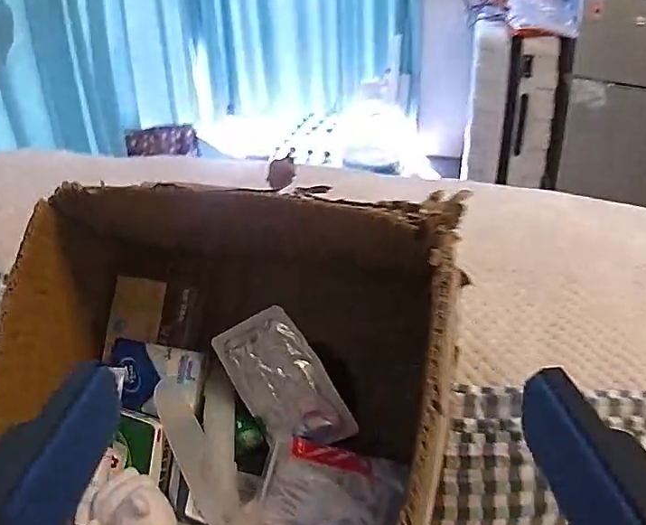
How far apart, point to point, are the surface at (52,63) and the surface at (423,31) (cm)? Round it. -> 129 centimetres.
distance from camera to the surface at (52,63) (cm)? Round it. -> 127 centimetres.
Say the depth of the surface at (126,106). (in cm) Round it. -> 171 centimetres.
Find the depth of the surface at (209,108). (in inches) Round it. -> 87 inches.
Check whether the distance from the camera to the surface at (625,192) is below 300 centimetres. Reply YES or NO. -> YES.
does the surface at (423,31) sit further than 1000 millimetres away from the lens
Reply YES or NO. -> YES.
